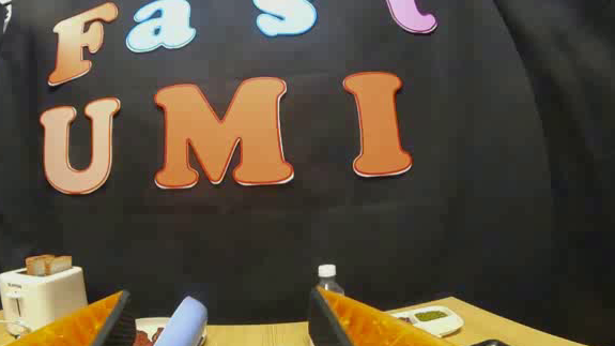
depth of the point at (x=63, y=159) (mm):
775
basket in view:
no
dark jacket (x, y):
no dark jacket visible
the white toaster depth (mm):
436
